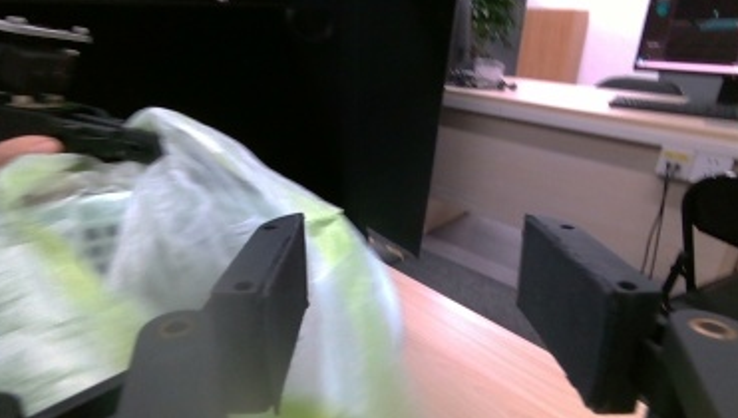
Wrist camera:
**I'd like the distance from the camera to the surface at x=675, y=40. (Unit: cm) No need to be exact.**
I'd say 151 cm.

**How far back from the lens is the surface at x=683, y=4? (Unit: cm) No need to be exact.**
Around 147 cm.

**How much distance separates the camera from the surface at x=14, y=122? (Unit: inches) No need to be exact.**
11 in or so.

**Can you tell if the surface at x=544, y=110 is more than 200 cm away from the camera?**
no

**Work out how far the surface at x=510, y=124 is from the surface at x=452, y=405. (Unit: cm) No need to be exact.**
Looks like 136 cm.

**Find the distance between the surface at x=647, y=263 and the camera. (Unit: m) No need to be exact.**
About 1.37 m from the camera.

